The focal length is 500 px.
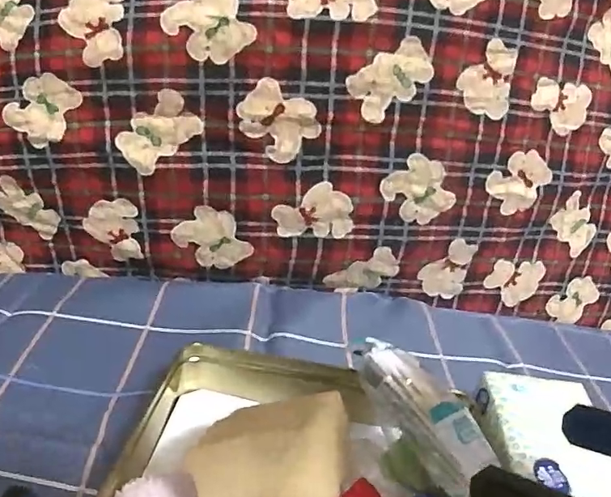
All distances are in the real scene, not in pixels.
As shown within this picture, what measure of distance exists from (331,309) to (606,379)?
0.311 meters

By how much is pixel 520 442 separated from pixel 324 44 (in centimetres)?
32.8

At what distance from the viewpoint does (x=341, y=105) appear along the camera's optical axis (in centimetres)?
41.8

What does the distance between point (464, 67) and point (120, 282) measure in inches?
15.32

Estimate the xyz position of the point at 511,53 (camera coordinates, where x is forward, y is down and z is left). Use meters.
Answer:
(0.408, -0.188, -0.193)

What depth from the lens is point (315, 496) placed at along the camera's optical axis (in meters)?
0.174

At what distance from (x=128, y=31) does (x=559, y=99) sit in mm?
396

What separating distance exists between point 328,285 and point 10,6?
412 millimetres

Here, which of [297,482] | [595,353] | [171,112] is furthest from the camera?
[595,353]

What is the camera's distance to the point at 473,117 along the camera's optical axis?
0.435m

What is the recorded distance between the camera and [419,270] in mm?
513

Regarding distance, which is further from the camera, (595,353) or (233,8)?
(595,353)

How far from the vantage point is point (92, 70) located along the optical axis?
0.379m

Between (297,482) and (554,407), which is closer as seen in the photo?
(297,482)

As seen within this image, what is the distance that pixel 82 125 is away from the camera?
0.401m

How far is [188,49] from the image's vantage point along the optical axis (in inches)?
14.92

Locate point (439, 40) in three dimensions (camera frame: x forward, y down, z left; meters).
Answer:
(0.398, -0.185, -0.121)

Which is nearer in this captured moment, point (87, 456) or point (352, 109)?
point (87, 456)

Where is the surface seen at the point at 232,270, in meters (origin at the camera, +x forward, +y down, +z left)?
(0.489, 0.022, 0.072)

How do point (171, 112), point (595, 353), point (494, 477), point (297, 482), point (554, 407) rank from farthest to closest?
point (595, 353) → point (171, 112) → point (554, 407) → point (297, 482) → point (494, 477)

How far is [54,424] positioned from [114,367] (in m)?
0.075

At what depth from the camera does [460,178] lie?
1.515 feet

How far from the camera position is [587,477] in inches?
9.33
